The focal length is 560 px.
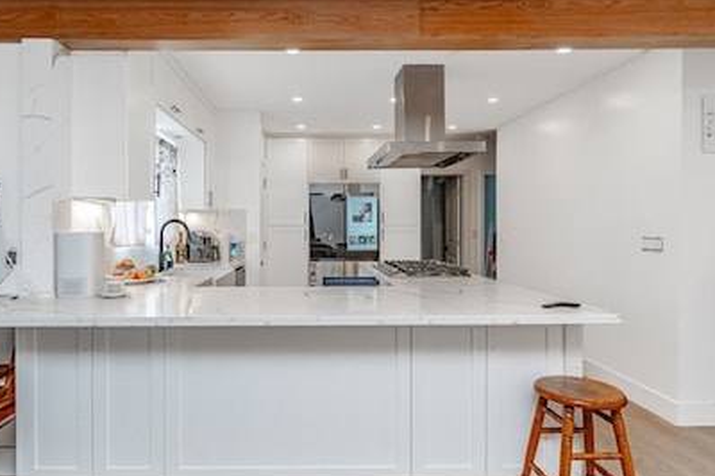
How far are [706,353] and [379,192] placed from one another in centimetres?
389

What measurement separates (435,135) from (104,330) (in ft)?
8.51

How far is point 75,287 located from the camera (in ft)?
8.63

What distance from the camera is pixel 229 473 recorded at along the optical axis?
96.5 inches

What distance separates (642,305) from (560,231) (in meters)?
1.33

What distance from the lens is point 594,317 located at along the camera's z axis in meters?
2.32

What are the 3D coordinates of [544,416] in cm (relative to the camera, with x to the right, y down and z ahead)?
(77, 74, 238)

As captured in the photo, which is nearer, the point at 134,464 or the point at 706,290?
the point at 134,464

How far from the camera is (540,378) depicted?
2.49 m

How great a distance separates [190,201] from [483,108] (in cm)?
298

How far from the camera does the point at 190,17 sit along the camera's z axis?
2.66 m

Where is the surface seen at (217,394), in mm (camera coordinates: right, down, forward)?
(-633, 700, 2453)

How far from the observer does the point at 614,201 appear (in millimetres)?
4357

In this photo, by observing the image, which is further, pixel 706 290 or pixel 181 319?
pixel 706 290

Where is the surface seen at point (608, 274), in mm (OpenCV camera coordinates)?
(1905, 281, 4425)

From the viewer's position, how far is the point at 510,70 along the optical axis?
4271 mm

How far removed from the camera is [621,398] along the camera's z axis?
2228mm

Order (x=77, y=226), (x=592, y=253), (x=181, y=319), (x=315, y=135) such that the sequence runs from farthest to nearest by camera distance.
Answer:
1. (x=315, y=135)
2. (x=592, y=253)
3. (x=77, y=226)
4. (x=181, y=319)

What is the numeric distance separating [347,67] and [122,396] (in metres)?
2.69

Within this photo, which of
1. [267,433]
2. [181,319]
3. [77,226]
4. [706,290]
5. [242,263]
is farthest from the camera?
[242,263]

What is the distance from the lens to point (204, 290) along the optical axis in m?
2.95

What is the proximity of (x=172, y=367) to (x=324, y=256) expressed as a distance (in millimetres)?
4336

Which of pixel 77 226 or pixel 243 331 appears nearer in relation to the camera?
pixel 243 331
